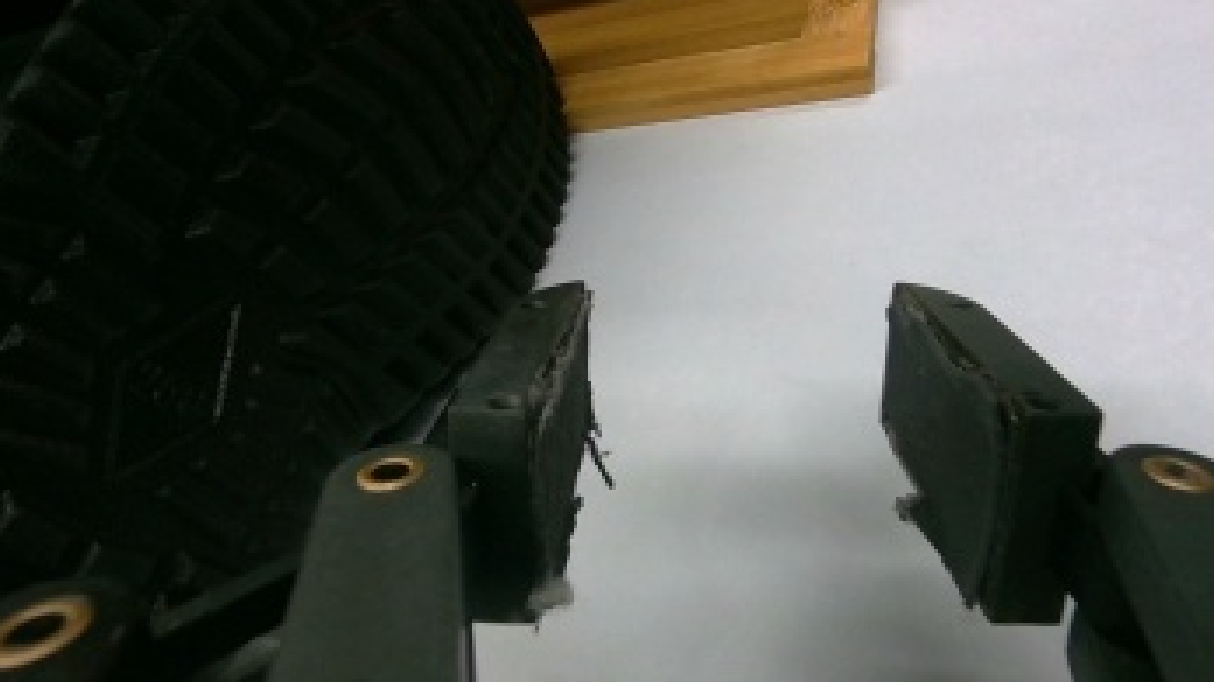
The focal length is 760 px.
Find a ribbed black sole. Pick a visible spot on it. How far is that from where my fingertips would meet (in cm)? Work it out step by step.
Where the fingertips would meet: at (734, 337), depth ≈ 11.2 cm
Ribbed black sole: at (250, 204), depth ≈ 13.5 cm
Ahead = object depth − fingertip depth = 13.5 − 11.2 = 2.3 cm
Right of the fingertips ≈ -8.5 cm
Down from the fingertips ≈ -2.2 cm
Straight-line distance = √(ahead² + right² + down²) = √(2.3² + (-8.5)² + (-2.2)²) = 9.1 cm
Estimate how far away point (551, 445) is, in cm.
7.9
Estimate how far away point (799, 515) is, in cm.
13.6
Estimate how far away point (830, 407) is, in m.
0.148
